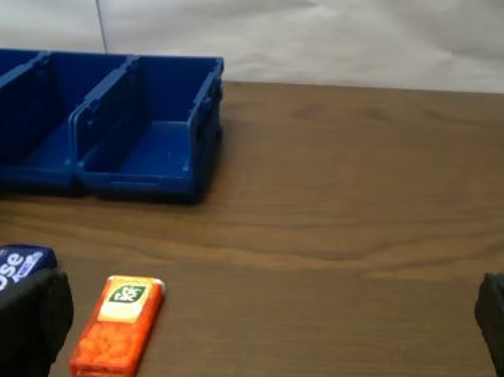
Query: For someone being photographed and looking back at this camera, is the blue pack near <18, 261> on their right or left?
Result: right
Query: With pixel columns counted from the left edge, is the blue pack's column minus the centre column positive or negative?
Result: negative
Query: Which border of the frame, right or left, lies nearest the orange box near <115, 334>?
Result: left
